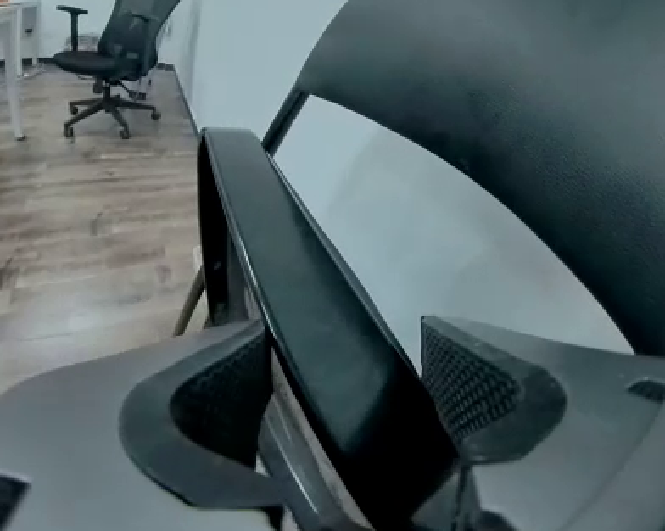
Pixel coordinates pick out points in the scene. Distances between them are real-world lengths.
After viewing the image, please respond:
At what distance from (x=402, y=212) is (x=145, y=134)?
1.771 metres

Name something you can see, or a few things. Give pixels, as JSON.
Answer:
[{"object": "seat", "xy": [297, 273]}]

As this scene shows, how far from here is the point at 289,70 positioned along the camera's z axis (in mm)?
579

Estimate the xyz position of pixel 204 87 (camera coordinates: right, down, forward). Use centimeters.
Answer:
(-83.7, -106.8, 124.9)

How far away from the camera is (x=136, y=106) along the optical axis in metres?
1.330

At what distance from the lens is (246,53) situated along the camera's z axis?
749 millimetres

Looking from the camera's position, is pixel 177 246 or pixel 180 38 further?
pixel 180 38

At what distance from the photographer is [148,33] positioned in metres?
0.991

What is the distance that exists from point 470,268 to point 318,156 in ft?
1.406

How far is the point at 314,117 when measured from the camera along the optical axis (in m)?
0.553

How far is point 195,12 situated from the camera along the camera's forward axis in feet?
4.258

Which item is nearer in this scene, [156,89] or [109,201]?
[109,201]

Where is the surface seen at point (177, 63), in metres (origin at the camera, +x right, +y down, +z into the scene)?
(-1.829, -2.147, 2.038)

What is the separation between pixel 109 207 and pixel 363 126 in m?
1.155

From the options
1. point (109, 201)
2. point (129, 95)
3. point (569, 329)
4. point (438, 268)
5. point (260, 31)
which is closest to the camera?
point (569, 329)

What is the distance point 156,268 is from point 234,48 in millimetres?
983

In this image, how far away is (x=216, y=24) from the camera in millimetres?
969

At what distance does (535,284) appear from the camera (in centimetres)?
31.0
